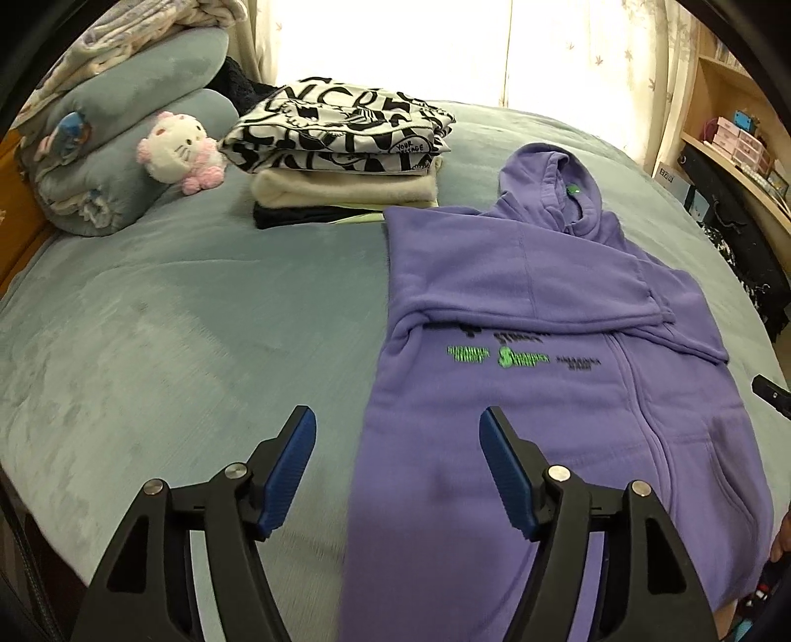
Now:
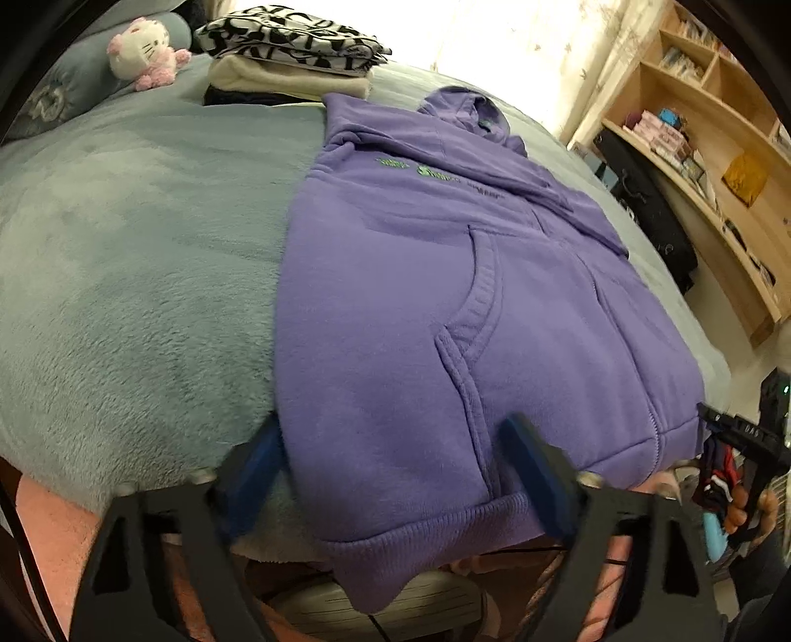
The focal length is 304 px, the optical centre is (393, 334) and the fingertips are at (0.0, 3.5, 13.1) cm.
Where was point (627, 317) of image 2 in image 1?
[694, 514]
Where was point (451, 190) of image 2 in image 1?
[533, 390]
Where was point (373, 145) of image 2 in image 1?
[445, 323]
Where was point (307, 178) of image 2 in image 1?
[365, 432]
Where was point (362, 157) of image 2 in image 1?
[432, 349]
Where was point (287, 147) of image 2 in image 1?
[345, 340]
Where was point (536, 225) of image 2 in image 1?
[631, 394]
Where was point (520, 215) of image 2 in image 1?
[613, 390]
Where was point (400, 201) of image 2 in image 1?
[473, 445]
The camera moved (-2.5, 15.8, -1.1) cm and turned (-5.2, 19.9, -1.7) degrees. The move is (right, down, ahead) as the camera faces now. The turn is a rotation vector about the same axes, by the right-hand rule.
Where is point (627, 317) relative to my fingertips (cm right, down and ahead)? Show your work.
Same point in image 1: (694, 514)
Lens distortion: too large to triangulate
Depth by eye ≈ 22.1 cm
Right of the camera ≈ 21.8 cm
Down from the camera ≈ -1.5 cm
Offset = (right, down, depth) - fingertips = (21.8, -1.5, 22.1) - (0.0, 3.5, 13.1) = (21.8, -5.0, 9.0) cm
Is that point where the fingertips would close? no
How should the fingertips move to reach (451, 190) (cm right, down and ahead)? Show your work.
Same point in image 1: (533, 390)
Lens distortion: too large to triangulate
Depth by eye ≈ 25.5 cm
Right of the camera ≈ 5.4 cm
Down from the camera ≈ -13.2 cm
Offset = (right, down, depth) - fingertips = (5.4, -13.2, 25.5) - (0.0, 3.5, 13.1) = (5.4, -16.7, 12.4) cm
Is that point where the fingertips would close? no
